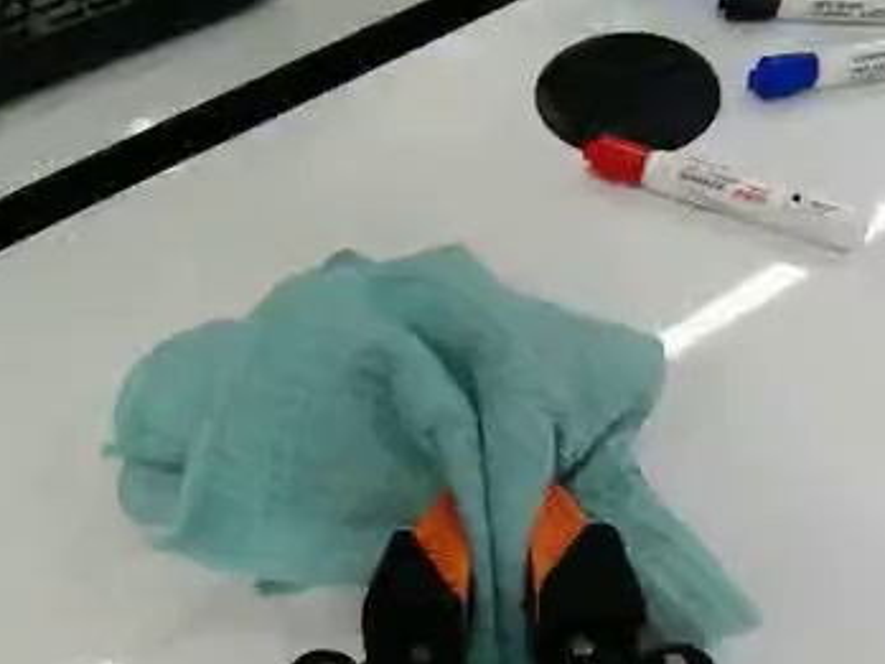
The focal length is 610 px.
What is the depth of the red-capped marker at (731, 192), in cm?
25.2
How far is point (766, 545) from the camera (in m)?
0.202
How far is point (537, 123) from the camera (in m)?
0.295
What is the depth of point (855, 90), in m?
0.289
